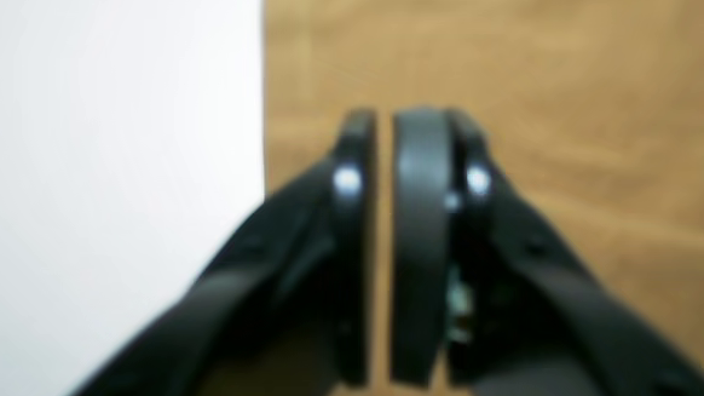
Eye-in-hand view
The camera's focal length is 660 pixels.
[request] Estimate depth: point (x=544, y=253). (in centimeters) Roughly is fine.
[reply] 9 cm
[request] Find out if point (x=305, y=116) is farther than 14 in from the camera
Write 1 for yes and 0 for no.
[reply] 0
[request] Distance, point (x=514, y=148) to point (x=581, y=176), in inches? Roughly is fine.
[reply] 1 in
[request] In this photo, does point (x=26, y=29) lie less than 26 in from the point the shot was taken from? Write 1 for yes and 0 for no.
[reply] 1
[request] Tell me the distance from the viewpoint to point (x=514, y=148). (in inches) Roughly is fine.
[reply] 9 in
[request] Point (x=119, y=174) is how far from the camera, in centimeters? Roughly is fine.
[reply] 25 cm
